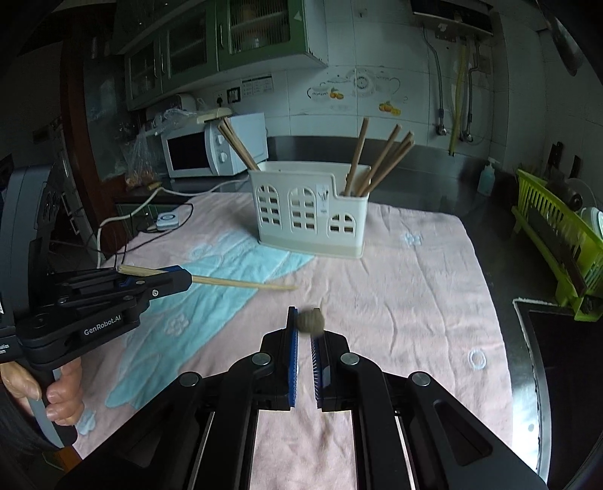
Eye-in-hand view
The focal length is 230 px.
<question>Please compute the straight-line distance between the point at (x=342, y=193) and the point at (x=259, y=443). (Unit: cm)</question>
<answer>around 33.8 centimeters</answer>
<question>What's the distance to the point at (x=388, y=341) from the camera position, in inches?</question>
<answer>around 9.8 inches</answer>
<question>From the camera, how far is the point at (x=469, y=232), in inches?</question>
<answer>around 18.4 inches</answer>
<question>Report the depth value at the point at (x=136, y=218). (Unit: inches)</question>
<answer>around 38.8 inches</answer>
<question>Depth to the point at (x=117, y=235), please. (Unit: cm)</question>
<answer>around 107.3 centimeters</answer>
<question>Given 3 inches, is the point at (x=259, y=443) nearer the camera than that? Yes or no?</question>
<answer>no</answer>
